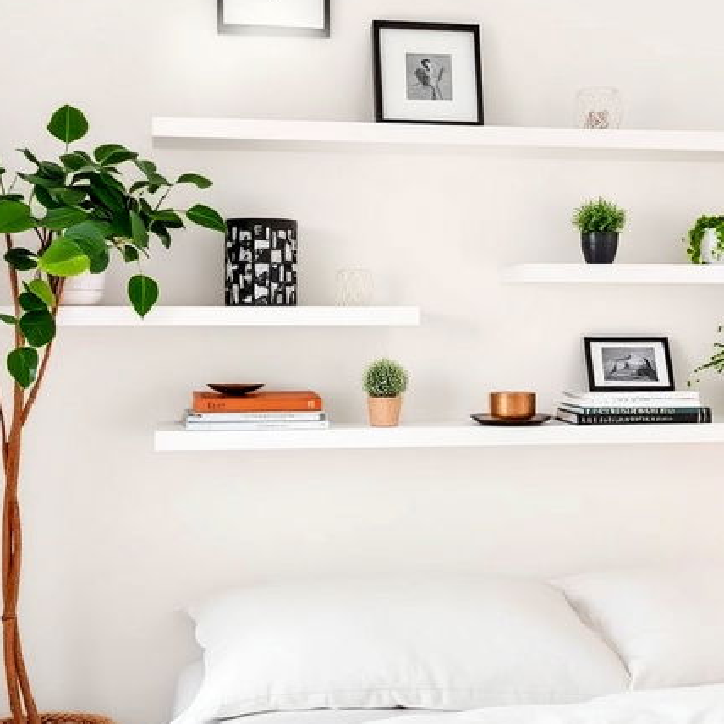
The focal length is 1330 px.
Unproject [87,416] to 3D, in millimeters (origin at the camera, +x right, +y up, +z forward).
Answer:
(-619, -124, 3054)

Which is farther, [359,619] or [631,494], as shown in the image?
[631,494]

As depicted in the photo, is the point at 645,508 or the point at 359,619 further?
the point at 645,508

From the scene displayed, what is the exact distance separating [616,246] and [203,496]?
1.11m

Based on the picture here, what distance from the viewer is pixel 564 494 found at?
10.4 feet

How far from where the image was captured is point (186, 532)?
309cm

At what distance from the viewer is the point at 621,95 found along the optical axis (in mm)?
3105

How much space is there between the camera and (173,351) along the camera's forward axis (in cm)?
307

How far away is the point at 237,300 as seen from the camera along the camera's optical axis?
2.91 m

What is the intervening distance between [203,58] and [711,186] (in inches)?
49.2

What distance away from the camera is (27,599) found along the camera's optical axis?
3058 mm

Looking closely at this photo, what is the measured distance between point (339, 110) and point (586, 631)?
1.31 m

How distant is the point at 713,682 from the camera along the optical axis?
255 cm

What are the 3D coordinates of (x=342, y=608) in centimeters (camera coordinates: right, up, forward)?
(-4, -48, 263)

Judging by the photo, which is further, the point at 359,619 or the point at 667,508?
the point at 667,508

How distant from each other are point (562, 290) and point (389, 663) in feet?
3.53

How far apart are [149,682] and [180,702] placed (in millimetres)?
319

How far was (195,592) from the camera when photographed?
3.10 metres

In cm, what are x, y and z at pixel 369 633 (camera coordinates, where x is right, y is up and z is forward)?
(2, -52, 255)

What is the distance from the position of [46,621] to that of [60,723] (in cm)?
23

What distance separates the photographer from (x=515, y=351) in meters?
3.15
